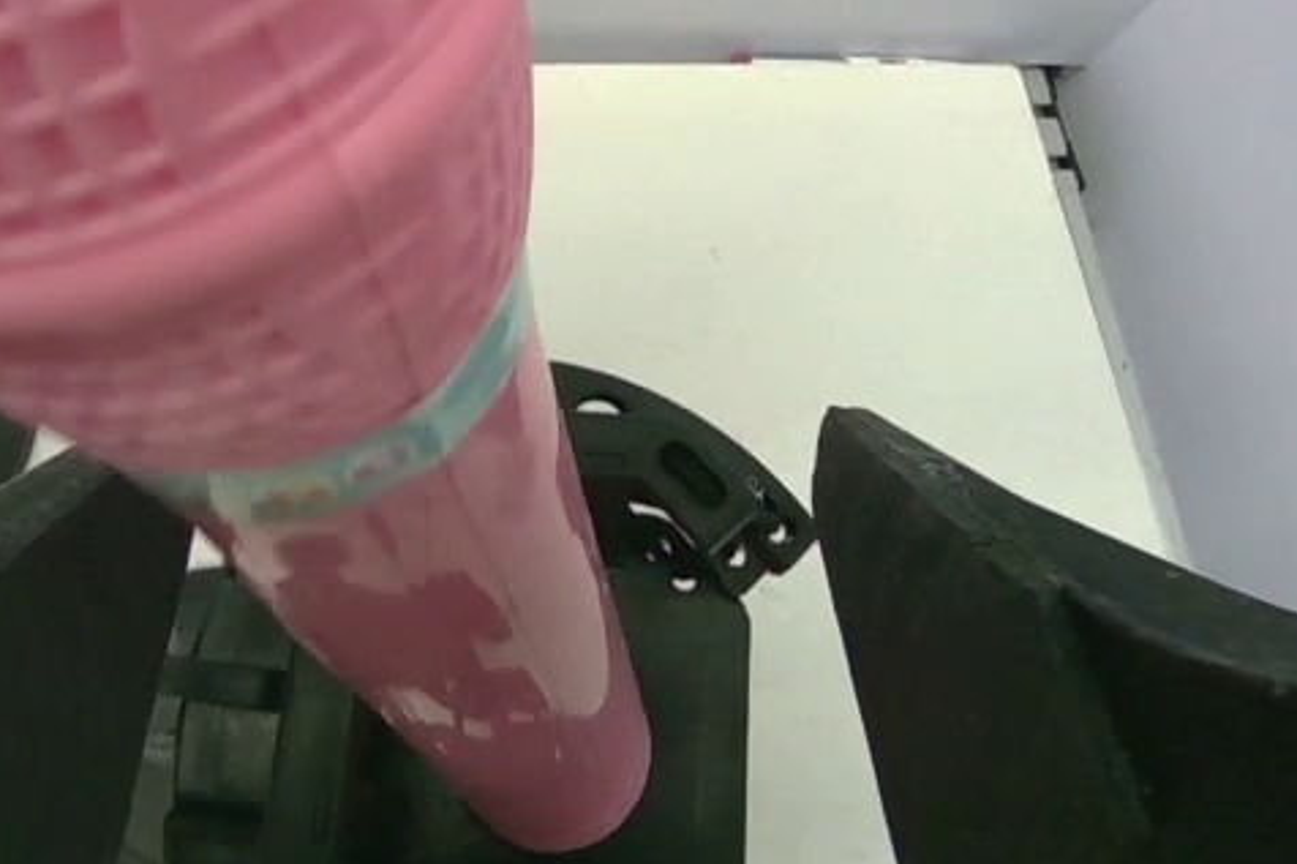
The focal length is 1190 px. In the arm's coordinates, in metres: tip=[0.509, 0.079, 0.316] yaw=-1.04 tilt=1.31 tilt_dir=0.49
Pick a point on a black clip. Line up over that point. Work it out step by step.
Black clip: at (660, 538)
Where the gripper would land: (385, 684)
Offset right in the image ≈ 0.030 m
Offset up in the image ≈ -0.006 m (measured parallel to the ground, though from here the point appears above the landing spot)
Image right, in the arm's axes = (cos(yaw), sin(yaw)) = (cos(-1.04), sin(-1.04)) = (0.506, -0.862)
Image up, in the arm's axes = (-sin(yaw), cos(yaw)) = (0.862, 0.506)
Move = offset right * image right + offset up * image up = 0.030 * (0.506, -0.862) + (-0.006) * (0.862, 0.506) = (0.010, -0.029) m
Target = tip + move = (0.509, 0.079) + (0.010, -0.029) = (0.519, 0.050) m
Length of the move = sqrt(0.010^2 + (-0.029)^2) = 0.031 m
Already lined up (within 0.02 m)? 0.031 >= 0.02, so no
